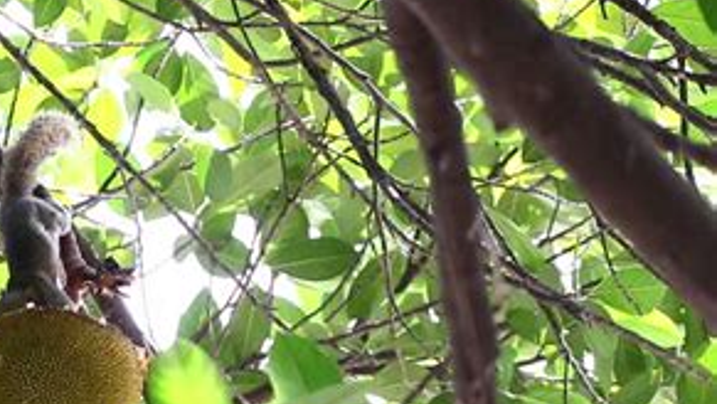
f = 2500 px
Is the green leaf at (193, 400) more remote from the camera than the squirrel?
No.
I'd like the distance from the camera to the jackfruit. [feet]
Approximately 9.2 feet.
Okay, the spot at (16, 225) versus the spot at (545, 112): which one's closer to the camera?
The spot at (545, 112).
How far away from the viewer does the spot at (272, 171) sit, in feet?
Approximately 10.7 feet.
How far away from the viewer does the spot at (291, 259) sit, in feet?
Approximately 10.4 feet.
